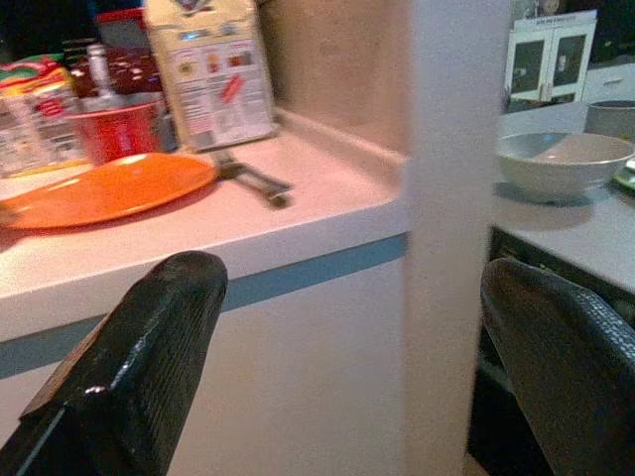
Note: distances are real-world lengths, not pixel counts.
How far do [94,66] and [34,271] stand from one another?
406 millimetres

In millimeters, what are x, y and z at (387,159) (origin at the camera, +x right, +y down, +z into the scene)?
(59, -69, 359)

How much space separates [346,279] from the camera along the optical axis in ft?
1.203

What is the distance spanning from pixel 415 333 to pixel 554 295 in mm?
370

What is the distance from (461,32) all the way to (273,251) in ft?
0.713

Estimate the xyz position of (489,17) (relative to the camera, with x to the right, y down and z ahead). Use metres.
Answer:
(0.124, -0.161, 0.294)

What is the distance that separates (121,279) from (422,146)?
252mm

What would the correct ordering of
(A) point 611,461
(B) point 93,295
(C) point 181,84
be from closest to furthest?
(A) point 611,461, (B) point 93,295, (C) point 181,84

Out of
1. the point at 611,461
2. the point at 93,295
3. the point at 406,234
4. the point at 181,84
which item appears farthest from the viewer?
the point at 181,84

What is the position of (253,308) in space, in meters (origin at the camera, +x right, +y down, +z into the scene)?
(-0.058, 0.063, 0.346)

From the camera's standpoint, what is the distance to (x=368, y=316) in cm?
39.6

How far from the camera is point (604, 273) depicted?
383 mm

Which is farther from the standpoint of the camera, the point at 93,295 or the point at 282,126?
the point at 282,126

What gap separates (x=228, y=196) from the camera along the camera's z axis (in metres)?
0.412

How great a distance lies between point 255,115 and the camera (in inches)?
23.67

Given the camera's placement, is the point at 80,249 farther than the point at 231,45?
No

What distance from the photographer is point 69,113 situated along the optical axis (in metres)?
0.597

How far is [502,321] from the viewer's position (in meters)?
0.090

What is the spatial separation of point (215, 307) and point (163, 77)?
55.7 cm

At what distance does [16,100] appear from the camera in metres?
0.564

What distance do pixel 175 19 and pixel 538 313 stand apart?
0.607 meters

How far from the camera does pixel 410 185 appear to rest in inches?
13.36

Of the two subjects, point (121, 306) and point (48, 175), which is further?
point (48, 175)
